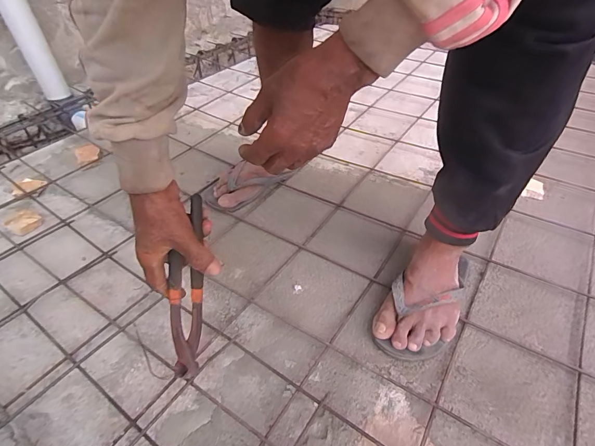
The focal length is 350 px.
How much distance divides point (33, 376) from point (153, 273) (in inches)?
10.16

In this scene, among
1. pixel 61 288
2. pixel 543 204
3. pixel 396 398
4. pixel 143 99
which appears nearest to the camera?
pixel 143 99

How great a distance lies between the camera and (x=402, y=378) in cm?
46.9

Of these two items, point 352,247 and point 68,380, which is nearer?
point 68,380

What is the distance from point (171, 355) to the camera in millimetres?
502

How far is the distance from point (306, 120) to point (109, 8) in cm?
18.5

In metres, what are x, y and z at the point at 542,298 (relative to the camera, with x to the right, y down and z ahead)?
(0.398, 0.122, 0.567)

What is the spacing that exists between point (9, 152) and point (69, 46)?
1.465 feet

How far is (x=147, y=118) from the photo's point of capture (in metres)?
0.337

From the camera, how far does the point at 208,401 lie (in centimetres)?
45.8

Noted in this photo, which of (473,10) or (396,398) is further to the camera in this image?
(396,398)

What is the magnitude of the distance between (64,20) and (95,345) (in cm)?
124.8

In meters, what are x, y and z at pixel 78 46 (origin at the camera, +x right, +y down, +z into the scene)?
(-0.794, -0.639, 1.261)

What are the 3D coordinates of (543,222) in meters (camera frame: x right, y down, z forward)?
(0.491, -0.001, 0.695)

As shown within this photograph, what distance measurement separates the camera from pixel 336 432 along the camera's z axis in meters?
0.421

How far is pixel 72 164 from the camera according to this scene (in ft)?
2.952

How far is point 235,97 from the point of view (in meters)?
1.186

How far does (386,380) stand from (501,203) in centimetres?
27.5

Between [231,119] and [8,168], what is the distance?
0.610 meters

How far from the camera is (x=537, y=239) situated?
2.185ft

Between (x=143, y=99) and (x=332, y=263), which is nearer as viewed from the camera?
(x=143, y=99)

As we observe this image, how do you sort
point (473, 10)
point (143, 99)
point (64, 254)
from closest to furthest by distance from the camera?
point (473, 10), point (143, 99), point (64, 254)

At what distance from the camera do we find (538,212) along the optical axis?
0.718 m
